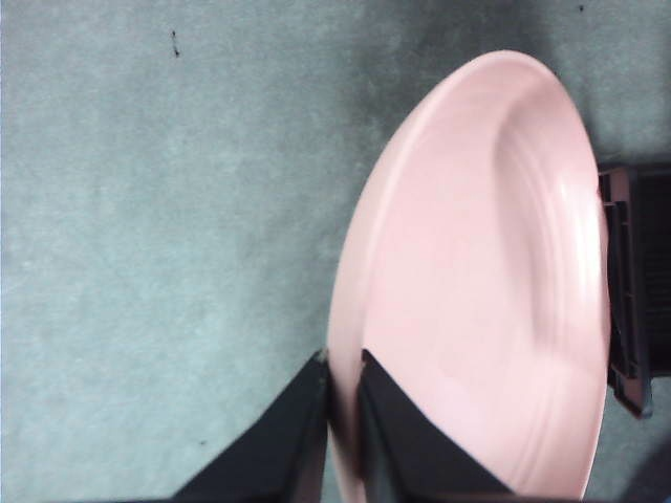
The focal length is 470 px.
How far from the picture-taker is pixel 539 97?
20.4cm

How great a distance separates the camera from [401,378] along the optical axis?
0.17m

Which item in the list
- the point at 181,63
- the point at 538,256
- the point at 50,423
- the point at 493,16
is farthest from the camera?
the point at 50,423

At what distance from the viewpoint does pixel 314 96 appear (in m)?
0.28

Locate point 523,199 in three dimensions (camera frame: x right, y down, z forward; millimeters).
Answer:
(86, -25, 228)

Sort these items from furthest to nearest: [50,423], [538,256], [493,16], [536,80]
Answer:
1. [50,423]
2. [493,16]
3. [538,256]
4. [536,80]

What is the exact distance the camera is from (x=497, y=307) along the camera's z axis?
22.1 cm

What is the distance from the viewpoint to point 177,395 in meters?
0.31

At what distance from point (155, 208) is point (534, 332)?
0.764ft

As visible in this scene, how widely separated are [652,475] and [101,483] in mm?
342

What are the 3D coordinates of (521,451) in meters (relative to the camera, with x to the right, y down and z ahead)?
(0.084, 0.094, 0.226)

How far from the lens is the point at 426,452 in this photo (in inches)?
3.06

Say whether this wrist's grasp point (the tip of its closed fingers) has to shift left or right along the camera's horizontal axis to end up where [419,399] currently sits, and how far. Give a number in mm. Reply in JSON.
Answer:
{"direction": "right", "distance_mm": 27}

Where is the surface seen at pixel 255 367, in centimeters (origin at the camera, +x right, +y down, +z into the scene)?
(-5.5, 7.2, 29.9)

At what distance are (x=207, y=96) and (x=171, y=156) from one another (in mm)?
43

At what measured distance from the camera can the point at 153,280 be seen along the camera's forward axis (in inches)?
11.98

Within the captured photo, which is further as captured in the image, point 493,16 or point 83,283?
point 83,283

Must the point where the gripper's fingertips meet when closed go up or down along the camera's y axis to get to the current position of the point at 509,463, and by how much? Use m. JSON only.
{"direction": "down", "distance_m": 0.067}

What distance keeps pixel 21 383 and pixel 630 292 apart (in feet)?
1.20

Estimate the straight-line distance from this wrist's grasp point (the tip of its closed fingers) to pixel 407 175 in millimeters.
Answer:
76

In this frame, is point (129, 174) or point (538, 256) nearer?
point (538, 256)

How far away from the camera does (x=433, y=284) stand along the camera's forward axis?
0.19 m

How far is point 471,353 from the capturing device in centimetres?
20.9

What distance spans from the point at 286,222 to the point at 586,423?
196 millimetres

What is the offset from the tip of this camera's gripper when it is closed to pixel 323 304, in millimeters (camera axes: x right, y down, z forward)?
(-13, 2, 167)

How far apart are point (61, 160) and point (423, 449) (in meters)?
0.31
